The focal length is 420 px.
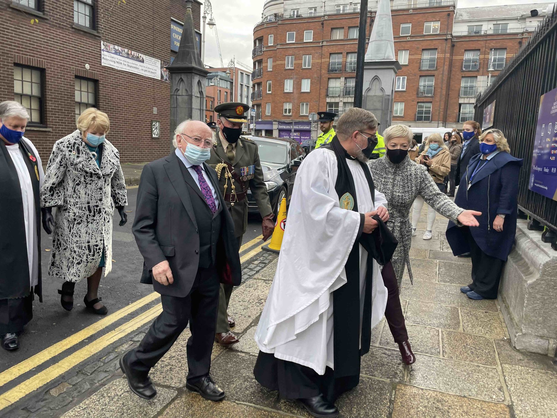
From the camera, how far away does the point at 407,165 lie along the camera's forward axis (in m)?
3.54

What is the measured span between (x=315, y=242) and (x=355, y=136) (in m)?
0.73

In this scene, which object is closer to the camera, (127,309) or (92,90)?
(127,309)

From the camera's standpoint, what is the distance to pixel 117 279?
506cm

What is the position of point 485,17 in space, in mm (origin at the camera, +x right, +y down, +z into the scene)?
(23571, -21797, 48281)

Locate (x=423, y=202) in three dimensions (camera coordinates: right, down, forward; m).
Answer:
(3.05, -0.13, 8.93)

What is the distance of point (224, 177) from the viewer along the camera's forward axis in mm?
3557

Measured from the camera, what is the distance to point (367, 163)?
11.8 ft

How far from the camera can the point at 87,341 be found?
142 inches

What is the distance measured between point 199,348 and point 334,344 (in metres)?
0.90

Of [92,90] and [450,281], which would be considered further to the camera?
[92,90]

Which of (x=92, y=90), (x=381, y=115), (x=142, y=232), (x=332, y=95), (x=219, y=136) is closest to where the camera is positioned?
(x=142, y=232)

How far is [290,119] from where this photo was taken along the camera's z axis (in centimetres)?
5191

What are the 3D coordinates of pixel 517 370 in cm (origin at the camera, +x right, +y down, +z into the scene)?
(181, 122, 320)

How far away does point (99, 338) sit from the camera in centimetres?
364

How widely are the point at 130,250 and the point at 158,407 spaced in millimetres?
3851

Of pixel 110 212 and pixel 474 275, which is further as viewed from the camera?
pixel 474 275

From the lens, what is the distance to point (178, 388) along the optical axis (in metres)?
2.89

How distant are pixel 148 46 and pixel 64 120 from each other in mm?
5349

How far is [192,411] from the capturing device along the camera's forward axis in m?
2.64

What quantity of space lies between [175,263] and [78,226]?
180 centimetres

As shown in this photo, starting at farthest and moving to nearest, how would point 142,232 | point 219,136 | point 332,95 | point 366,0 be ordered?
point 332,95 > point 366,0 > point 219,136 > point 142,232

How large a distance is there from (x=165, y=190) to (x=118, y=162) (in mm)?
1987
